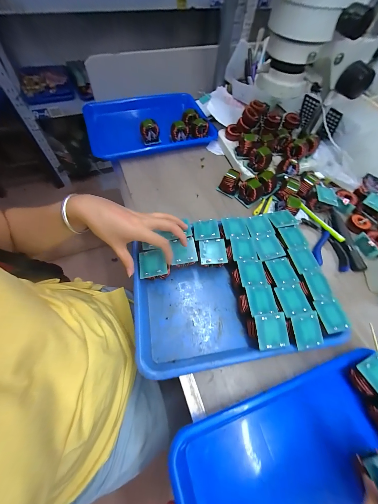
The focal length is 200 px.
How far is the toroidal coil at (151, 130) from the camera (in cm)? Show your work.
Edges: (149, 118), (149, 145)
Actual span ≈ 7.1 cm
Span in pixels = 145 - 118 = 27 px
Distance from the camera = focal length · actual span / span in pixels = 200 · 7.1 / 27 = 52.6 cm
